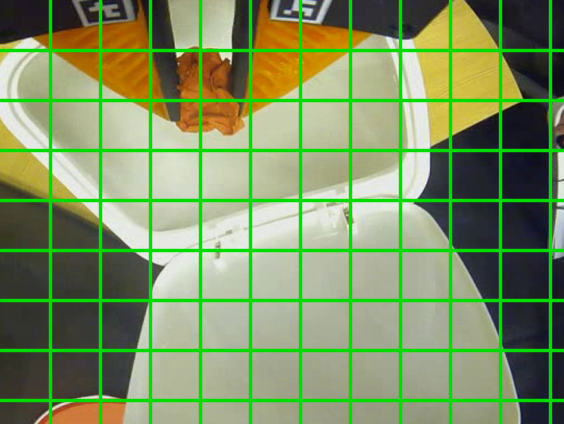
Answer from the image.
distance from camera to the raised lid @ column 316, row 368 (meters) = 0.154
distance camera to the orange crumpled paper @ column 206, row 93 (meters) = 0.130
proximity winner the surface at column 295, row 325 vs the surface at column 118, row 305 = surface at column 295, row 325
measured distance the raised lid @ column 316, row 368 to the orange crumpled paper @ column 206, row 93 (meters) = 0.147
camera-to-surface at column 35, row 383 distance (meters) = 0.281
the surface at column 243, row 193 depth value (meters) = 0.253
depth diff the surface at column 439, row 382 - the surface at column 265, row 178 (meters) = -0.128
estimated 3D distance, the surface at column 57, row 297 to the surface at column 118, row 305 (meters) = 0.099
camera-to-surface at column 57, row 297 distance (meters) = 0.381
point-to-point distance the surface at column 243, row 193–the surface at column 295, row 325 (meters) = 0.118
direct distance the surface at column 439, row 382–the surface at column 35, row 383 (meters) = 0.405
